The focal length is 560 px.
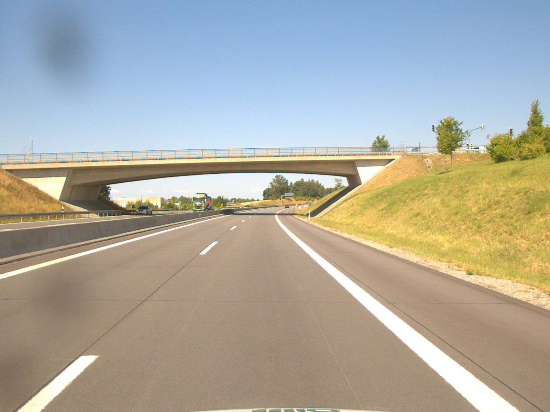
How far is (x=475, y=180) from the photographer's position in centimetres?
3651

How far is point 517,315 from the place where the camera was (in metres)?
8.01

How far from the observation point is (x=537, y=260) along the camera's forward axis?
17.4 meters

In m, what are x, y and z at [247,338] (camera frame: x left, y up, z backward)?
(0.32, -1.45, -6.38)

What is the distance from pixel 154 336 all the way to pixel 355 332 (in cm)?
239

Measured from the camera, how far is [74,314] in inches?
299

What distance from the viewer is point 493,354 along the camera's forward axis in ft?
19.2

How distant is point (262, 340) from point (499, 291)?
5.89m

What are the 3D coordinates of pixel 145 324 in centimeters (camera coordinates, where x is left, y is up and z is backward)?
(164, -143, -702)

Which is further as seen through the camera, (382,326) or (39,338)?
(382,326)

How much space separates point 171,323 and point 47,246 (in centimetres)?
1112

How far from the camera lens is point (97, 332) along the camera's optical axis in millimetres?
6588

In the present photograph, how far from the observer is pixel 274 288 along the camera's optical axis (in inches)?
400

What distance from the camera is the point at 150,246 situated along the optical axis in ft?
66.1

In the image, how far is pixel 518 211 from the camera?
23.7 meters

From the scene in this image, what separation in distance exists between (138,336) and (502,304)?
5.78 meters

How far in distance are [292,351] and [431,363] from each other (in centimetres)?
144

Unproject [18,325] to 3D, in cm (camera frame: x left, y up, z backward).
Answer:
(321, -144, -692)

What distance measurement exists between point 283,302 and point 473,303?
310 cm

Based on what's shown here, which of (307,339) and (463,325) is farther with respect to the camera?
(463,325)

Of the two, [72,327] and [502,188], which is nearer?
[72,327]

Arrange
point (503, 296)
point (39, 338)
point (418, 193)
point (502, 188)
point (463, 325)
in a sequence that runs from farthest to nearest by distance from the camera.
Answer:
1. point (418, 193)
2. point (502, 188)
3. point (503, 296)
4. point (463, 325)
5. point (39, 338)

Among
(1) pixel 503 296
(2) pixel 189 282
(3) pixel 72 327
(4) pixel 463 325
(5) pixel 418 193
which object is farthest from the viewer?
(5) pixel 418 193
